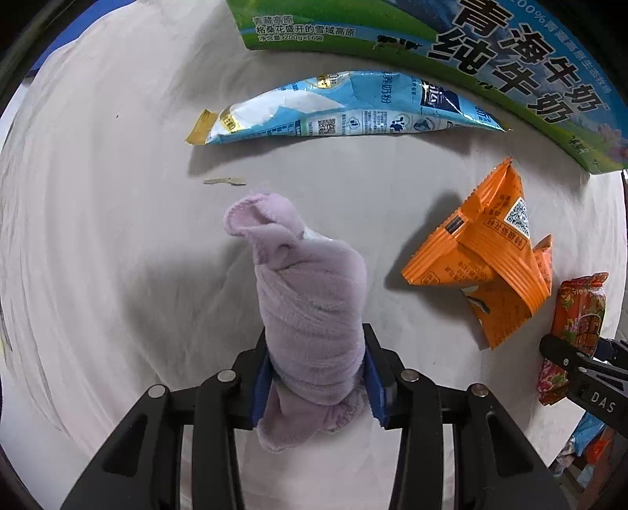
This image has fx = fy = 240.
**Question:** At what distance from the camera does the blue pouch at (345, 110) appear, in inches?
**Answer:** 6.1 in

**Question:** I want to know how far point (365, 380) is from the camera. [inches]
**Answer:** 3.5 in

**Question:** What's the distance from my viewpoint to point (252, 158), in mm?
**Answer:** 174 mm

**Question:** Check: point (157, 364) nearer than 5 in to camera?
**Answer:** no

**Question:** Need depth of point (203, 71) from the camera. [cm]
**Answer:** 17.1 cm

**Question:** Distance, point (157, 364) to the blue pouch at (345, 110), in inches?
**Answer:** 10.9 in

